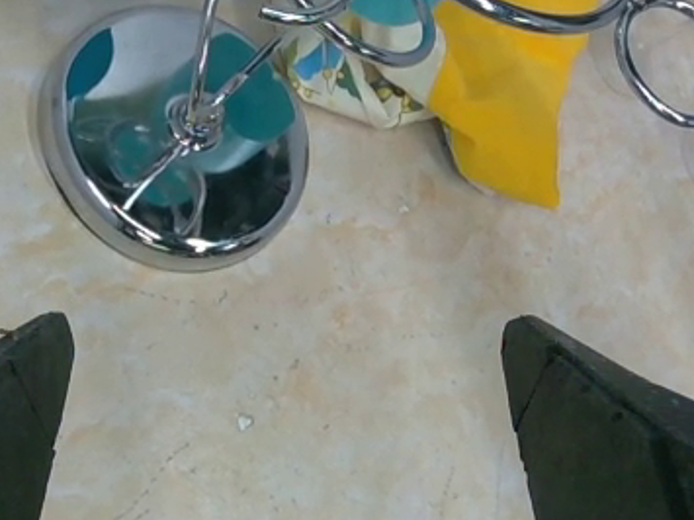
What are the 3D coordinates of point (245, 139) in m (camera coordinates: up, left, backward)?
(0.065, 0.055, -0.408)

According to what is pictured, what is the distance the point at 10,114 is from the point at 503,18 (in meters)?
0.260

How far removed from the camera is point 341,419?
1.368 feet

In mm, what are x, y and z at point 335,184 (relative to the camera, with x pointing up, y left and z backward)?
(45, 8, -455)

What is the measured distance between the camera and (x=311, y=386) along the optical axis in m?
0.413

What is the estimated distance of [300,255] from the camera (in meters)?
0.430

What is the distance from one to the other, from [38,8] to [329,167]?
184mm

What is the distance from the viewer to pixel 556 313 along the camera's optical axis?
52.6 cm

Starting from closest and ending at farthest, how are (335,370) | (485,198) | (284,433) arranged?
(284,433) < (335,370) < (485,198)

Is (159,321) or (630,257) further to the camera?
(630,257)

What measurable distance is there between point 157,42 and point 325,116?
115 millimetres

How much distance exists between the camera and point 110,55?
0.377 m

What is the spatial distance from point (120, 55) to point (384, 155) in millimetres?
176

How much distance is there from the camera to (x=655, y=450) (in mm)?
91

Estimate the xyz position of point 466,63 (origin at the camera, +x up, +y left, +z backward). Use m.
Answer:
(0.122, -0.073, -0.478)

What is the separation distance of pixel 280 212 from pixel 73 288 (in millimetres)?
116

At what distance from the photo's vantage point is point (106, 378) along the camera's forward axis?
0.354 m

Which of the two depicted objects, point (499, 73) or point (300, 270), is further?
point (499, 73)

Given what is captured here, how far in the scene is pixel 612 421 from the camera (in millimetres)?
103

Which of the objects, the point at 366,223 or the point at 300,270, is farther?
the point at 366,223

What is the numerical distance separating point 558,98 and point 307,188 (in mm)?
189

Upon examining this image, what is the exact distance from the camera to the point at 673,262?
0.608 m

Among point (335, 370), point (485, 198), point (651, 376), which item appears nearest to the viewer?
point (335, 370)
